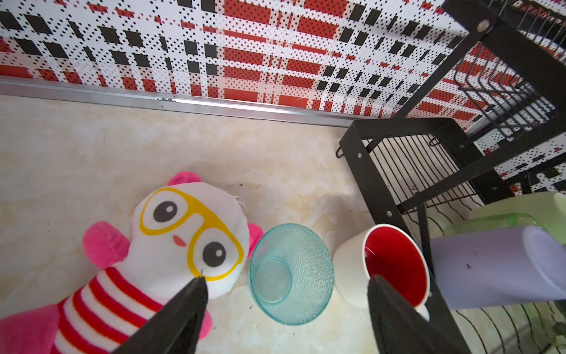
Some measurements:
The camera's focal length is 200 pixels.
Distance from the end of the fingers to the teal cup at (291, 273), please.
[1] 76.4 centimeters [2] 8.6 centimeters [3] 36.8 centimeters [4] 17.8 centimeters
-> 4
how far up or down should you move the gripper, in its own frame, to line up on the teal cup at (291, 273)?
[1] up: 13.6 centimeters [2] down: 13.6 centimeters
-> 2
